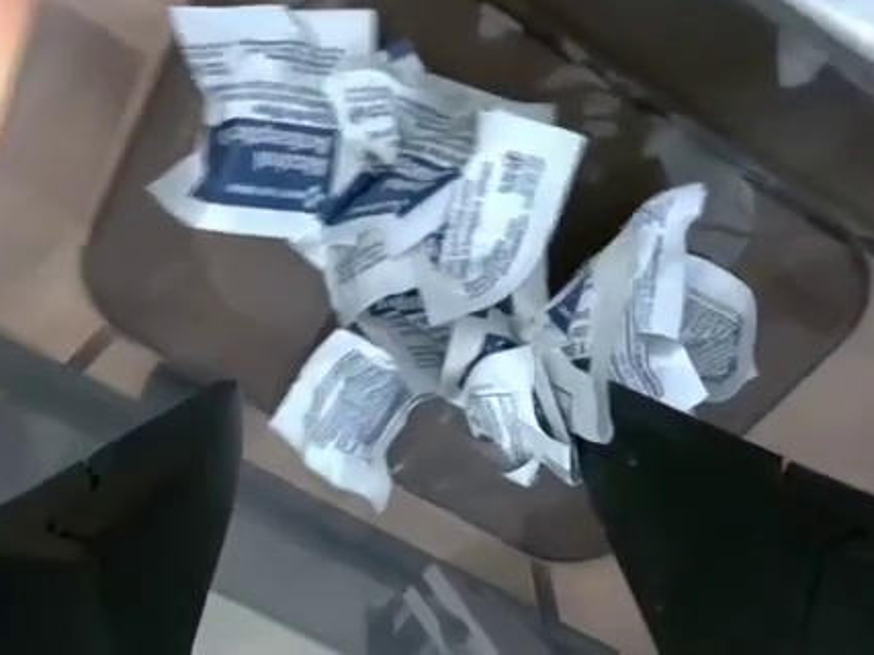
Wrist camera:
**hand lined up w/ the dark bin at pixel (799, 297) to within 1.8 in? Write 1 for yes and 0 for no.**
0

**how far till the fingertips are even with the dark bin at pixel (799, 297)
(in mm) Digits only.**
53

